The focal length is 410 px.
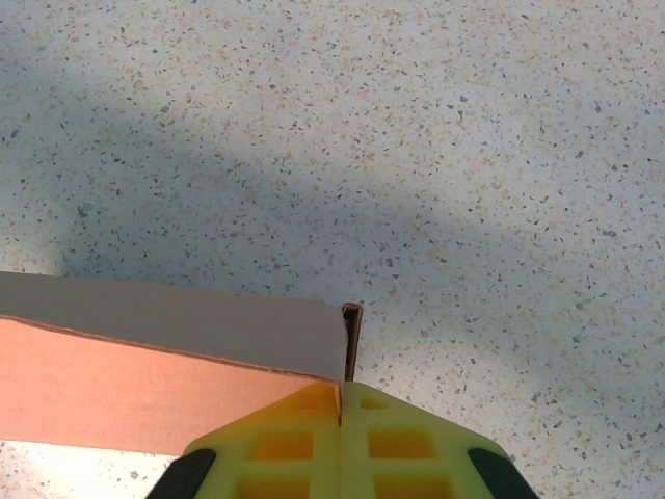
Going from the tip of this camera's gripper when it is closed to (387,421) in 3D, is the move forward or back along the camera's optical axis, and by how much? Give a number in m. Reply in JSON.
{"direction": "back", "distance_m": 0.021}

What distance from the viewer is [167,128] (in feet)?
0.753

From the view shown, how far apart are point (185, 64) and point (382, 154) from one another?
0.128 meters

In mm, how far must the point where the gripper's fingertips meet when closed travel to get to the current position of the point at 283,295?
121

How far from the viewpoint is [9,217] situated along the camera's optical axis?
219 mm

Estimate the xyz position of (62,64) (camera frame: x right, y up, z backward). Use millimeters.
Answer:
(-160, 111, -238)

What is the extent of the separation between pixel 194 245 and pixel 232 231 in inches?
0.83

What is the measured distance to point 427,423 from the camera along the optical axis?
7.1 cm

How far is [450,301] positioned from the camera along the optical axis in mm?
210

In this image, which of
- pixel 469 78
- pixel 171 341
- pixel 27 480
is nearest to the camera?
pixel 171 341

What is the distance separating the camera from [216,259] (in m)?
0.214

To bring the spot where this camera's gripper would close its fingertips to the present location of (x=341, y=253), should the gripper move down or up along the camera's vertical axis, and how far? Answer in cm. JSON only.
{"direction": "up", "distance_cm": 3.5}

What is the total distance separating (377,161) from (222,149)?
0.087m

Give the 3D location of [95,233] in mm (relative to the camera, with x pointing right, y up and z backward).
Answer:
(-128, 11, -217)

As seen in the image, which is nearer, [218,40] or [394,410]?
[394,410]

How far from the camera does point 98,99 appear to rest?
0.233 m

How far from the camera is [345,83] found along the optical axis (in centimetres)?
23.5

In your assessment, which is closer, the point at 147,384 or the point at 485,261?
the point at 147,384

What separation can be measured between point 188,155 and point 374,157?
10.4 cm

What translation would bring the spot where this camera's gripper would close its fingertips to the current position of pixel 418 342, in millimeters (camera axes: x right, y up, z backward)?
(41, -10, -113)

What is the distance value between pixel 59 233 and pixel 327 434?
0.699 ft

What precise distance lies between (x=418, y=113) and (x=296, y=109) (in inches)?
2.73

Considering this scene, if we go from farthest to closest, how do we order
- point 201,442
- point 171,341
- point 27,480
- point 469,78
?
point 469,78, point 27,480, point 171,341, point 201,442

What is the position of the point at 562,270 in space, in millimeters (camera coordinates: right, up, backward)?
(121, -9, -213)

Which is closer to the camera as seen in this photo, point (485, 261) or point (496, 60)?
point (485, 261)

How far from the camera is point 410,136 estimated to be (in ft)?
0.750

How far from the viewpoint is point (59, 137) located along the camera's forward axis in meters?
0.228
